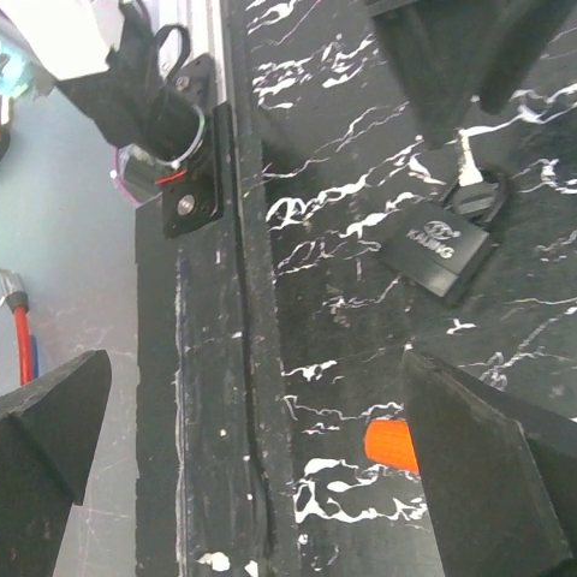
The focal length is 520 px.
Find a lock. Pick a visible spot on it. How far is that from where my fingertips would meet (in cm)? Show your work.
Where the fingertips would meet: at (255, 360), depth ~ 14.9 cm
Lock: at (435, 251), depth ~ 31.0 cm
Forward = object depth - fingertip depth = 31.0 - 14.9 = 16.1 cm
Right of the fingertips ~ 10.5 cm
Down from the fingertips ~ -4.4 cm
Total distance = sqrt(forward**2 + right**2 + down**2) = sqrt(16.1**2 + 10.5**2 + (-4.4)**2) = 19.7 cm
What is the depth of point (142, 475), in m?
0.437
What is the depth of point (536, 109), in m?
0.323
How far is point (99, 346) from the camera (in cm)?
52.2
